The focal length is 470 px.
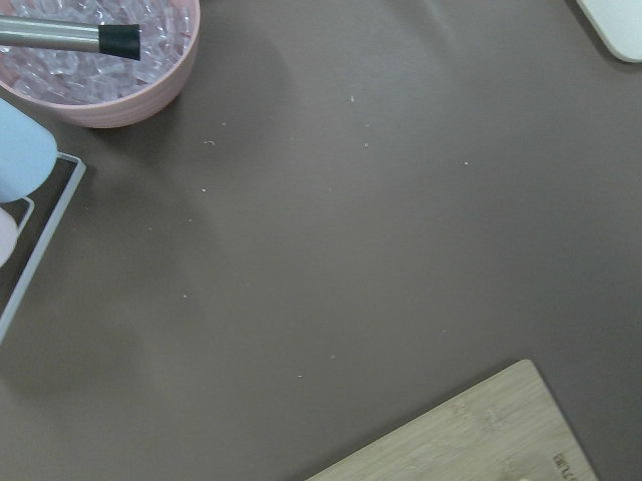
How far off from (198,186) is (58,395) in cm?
23.1

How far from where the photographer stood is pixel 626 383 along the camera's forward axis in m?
0.46

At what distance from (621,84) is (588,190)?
16.2 cm

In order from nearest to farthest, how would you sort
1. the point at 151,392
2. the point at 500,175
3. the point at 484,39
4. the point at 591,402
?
1. the point at 151,392
2. the point at 591,402
3. the point at 500,175
4. the point at 484,39

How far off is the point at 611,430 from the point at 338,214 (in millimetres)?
339

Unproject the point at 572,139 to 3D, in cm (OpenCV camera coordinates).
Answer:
(29.3, -12.1, 54.5)

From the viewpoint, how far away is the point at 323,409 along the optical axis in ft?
1.41

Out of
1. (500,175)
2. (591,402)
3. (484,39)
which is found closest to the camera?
(591,402)

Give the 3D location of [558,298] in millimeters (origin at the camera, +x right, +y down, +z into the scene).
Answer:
(246, 57, 485)

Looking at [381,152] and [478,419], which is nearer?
[478,419]

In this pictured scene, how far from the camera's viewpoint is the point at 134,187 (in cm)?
47.5

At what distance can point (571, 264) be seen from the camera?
49.7 centimetres

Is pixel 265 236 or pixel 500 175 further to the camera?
pixel 500 175

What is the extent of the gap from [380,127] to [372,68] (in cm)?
7.8

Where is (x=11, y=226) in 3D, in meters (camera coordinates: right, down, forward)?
(-0.243, -0.013, 0.364)

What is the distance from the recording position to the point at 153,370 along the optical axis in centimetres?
42.5

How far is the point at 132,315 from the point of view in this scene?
1.435ft

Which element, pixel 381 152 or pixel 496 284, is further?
pixel 381 152

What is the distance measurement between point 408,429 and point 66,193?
1.294 feet

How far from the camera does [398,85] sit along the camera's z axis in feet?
1.78

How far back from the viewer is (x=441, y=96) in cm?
54.4

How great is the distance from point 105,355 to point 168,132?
0.767ft

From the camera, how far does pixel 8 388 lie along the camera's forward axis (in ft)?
1.34
